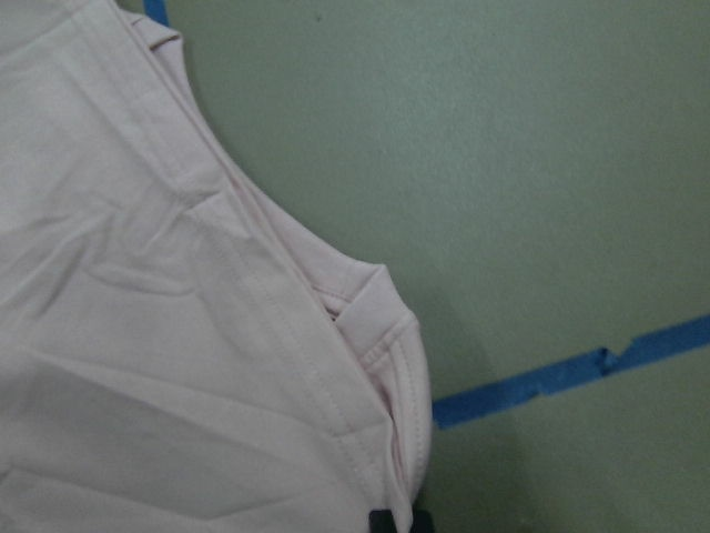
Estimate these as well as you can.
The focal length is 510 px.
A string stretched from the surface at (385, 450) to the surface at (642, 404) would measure 9 cm.
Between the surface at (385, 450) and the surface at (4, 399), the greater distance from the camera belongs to the surface at (4, 399).
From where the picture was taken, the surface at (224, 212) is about 21 cm away.
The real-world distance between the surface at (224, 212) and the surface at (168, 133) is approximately 5 cm.
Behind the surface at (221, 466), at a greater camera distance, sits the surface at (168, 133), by 3 cm.
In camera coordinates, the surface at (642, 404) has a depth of 18 cm.
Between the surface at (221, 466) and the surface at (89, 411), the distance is 6 cm.
